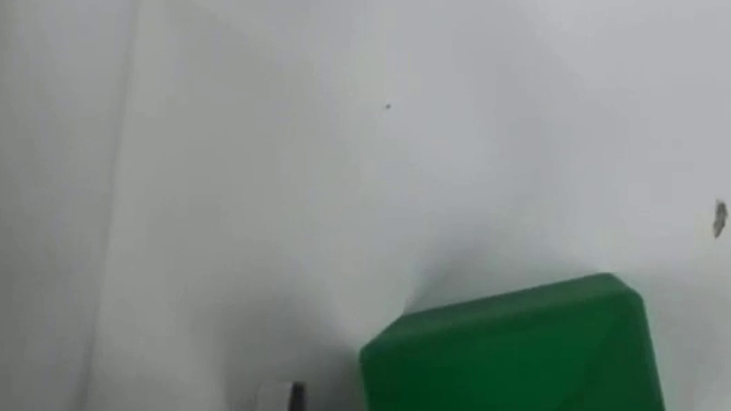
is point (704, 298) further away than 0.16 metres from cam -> Yes
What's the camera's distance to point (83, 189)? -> 0.208 metres
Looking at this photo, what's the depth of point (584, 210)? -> 0.206 metres
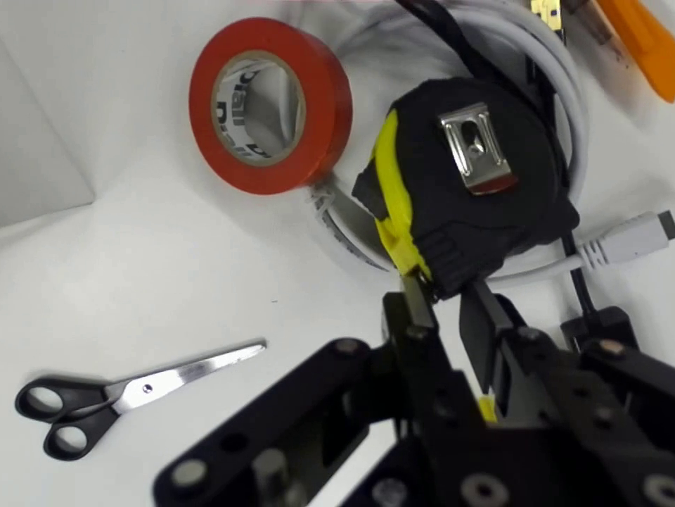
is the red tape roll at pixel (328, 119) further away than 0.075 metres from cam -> Yes
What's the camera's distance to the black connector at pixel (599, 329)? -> 0.214 metres
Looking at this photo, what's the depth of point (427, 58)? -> 0.201 metres
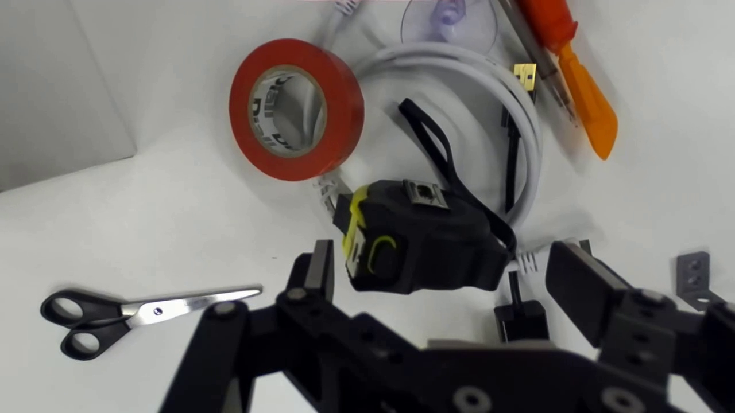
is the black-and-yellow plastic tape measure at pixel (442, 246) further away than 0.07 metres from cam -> Yes
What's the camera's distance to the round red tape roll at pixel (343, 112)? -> 0.179 metres
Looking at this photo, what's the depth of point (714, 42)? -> 0.191 metres
